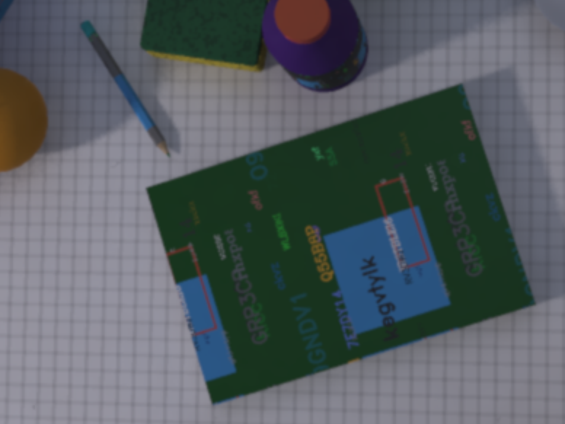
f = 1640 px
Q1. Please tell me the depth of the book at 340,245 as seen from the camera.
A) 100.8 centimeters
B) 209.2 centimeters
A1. A) 100.8 centimeters

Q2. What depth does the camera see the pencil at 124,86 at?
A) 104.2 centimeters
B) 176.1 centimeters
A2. A) 104.2 centimeters

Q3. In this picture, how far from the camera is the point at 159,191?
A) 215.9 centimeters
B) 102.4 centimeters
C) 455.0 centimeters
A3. B) 102.4 centimeters

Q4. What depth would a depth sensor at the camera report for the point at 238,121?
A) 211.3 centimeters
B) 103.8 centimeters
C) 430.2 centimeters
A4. B) 103.8 centimeters

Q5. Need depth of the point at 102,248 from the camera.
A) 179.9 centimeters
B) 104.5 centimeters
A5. B) 104.5 centimeters

